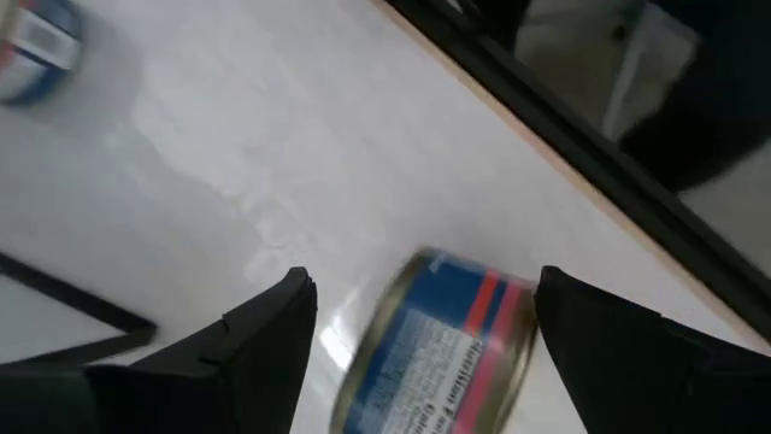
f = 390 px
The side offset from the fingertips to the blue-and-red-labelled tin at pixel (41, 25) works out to 20.8 cm to the left.
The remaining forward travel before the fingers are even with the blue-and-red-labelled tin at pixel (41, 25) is 14.6 cm.
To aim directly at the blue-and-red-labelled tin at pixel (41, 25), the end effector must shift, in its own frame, up.
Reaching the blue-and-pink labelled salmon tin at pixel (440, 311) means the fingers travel 0.4 cm to the right, 0.3 cm down and 0.6 cm back.
